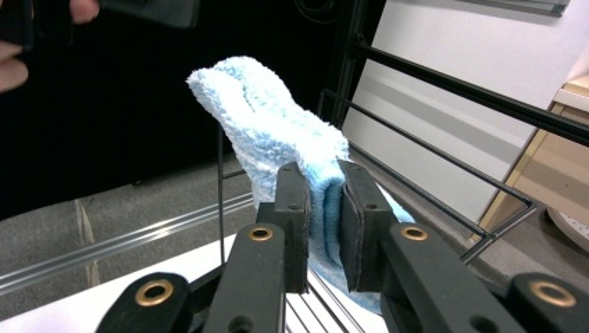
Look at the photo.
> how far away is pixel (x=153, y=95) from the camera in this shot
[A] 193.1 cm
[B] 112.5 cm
B
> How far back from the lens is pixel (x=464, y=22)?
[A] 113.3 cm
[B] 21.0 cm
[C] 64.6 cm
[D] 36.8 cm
A
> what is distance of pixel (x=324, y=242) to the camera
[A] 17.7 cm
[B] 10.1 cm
B
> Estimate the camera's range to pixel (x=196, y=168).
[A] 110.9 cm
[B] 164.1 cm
B
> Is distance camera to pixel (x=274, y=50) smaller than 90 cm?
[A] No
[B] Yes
A
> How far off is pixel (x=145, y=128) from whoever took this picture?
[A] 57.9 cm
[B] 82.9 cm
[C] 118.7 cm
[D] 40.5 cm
C
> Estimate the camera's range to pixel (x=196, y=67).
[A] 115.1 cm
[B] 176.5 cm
A
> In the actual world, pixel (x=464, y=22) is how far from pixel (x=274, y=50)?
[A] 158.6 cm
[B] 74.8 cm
B
